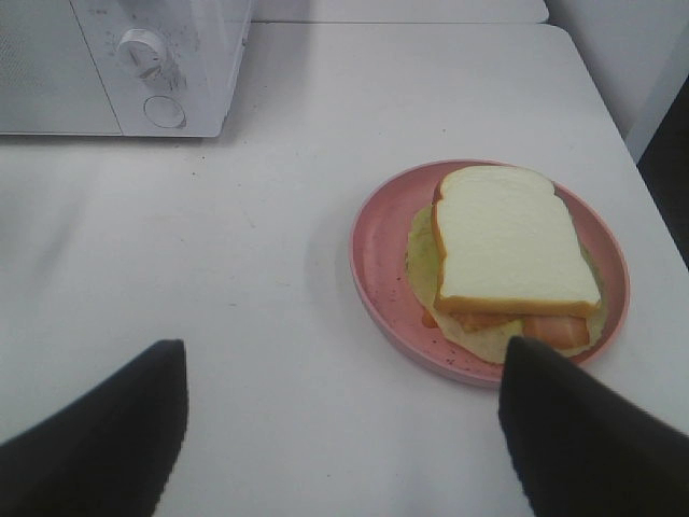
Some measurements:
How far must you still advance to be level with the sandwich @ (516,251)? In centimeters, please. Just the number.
25.2
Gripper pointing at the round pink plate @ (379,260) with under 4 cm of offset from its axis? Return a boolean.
false
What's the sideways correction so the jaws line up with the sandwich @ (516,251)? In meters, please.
right by 0.128
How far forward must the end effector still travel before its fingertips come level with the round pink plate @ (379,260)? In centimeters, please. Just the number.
29.6
